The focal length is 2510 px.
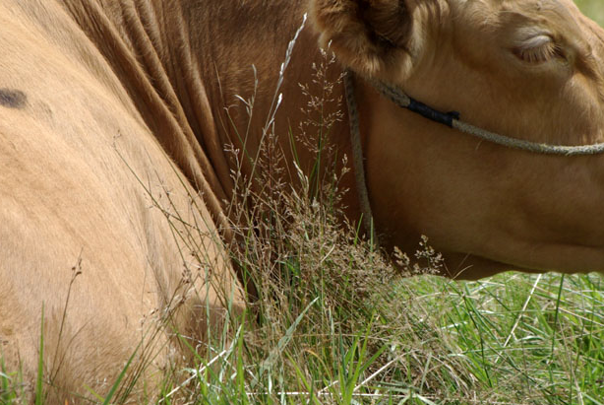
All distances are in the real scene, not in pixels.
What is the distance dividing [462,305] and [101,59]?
1.50 m

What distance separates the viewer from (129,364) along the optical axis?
19.7ft

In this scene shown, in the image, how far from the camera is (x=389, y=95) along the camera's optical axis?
7676 mm

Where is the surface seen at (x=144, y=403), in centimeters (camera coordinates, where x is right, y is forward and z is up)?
(-39, 617, -49)

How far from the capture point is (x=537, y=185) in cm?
765

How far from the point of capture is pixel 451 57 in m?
7.59

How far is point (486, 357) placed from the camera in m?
7.71

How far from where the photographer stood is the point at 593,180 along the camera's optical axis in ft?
25.2

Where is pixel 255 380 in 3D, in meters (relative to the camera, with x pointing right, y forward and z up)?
(-0.12, 6.64, -0.47)

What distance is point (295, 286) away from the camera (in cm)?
748

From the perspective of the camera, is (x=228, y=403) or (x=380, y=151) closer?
(x=228, y=403)

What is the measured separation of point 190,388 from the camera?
668 cm

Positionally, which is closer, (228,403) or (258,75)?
(228,403)

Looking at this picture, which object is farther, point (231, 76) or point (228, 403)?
point (231, 76)

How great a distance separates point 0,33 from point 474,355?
172 cm

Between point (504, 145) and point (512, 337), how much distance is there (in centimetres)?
69

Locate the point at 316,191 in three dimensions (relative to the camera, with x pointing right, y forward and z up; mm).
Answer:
(44, 7756, 33)

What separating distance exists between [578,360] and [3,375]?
9.50ft

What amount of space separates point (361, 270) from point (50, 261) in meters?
1.49

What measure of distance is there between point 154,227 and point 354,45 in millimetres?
788

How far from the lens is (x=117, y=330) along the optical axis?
242 inches
